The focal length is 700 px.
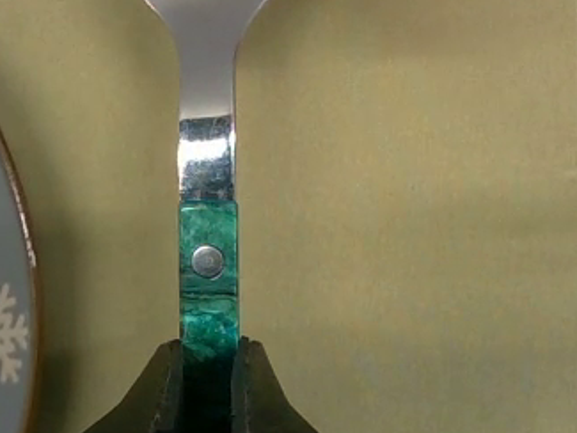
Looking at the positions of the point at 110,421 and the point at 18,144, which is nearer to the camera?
the point at 110,421

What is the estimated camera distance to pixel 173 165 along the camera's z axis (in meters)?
0.184

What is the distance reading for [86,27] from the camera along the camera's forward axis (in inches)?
7.24

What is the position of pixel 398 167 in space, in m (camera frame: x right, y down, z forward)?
(0.029, -0.013, 0.190)

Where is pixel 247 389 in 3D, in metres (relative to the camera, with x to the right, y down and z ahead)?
(-0.007, 0.028, 0.111)

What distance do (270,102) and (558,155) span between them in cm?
7.8

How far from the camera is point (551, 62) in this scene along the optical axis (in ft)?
0.641

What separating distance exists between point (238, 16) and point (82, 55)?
0.204 feet

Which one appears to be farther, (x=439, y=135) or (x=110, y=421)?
(x=439, y=135)

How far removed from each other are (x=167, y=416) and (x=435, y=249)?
4.28 inches

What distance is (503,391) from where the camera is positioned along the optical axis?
0.619ft

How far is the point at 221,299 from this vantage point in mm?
133

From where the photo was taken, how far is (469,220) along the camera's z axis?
0.626 ft

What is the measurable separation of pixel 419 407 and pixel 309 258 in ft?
0.162

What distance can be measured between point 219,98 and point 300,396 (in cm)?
8.6

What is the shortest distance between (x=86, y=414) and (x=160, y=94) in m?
0.086

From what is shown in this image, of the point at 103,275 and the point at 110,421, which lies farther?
the point at 103,275

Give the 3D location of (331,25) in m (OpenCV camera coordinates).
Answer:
(0.011, -0.050, 0.191)

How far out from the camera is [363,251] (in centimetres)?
18.8

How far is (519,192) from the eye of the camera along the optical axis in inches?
7.58

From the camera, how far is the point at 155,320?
0.181 meters
